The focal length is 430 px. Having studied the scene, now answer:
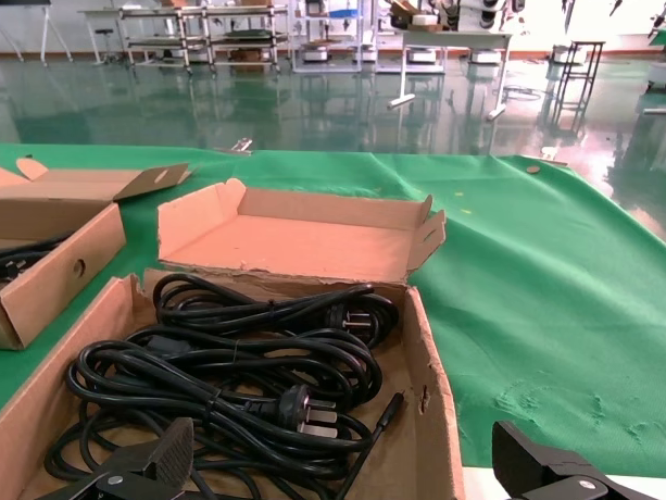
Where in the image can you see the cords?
(229, 374)

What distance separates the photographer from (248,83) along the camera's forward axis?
4.280 m

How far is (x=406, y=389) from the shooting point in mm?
306

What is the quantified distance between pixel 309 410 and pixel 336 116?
321.8cm

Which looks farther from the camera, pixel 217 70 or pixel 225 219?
pixel 217 70

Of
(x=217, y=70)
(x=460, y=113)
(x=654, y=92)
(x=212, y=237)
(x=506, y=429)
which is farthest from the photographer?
(x=217, y=70)

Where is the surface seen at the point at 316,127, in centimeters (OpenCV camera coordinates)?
(-11.7, -88.1, 308.0)

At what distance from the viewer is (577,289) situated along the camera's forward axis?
404 mm

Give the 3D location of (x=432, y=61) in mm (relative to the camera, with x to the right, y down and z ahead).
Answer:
(1022, -1927, 4365)

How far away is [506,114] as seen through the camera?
10.441 feet

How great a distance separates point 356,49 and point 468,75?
3.990 feet

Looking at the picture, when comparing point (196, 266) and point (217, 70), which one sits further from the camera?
point (217, 70)

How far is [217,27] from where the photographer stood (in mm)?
4812

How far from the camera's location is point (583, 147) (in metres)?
2.634

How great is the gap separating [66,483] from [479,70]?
15.752 ft

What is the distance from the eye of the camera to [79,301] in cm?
39.5

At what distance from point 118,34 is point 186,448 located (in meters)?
6.165

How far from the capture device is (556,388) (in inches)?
12.09
